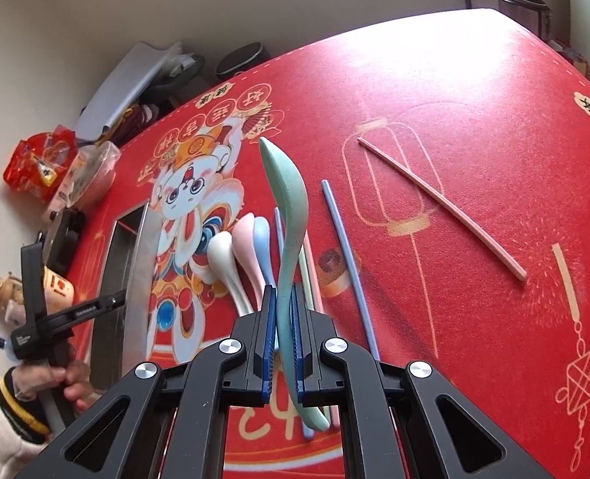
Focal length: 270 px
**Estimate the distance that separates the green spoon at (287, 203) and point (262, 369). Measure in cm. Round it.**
7 cm.

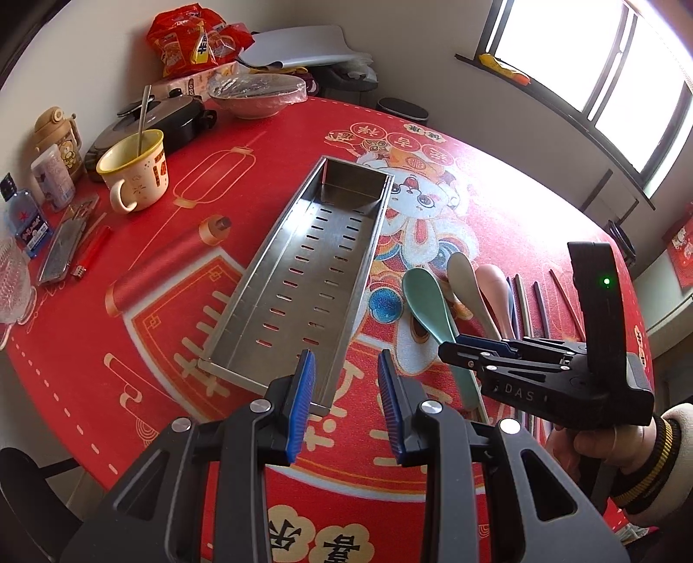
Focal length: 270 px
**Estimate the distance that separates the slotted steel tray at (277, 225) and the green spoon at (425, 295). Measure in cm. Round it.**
16 cm.

